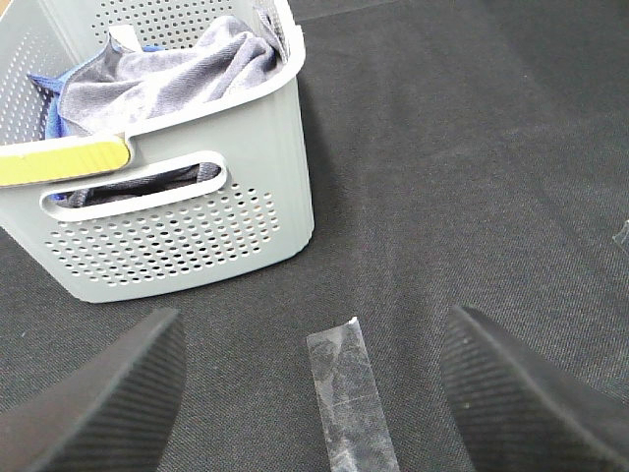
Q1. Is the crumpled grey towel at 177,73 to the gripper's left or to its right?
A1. left

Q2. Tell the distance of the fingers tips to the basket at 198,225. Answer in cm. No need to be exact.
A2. 25 cm

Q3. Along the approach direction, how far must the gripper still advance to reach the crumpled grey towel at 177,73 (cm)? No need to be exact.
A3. 35 cm

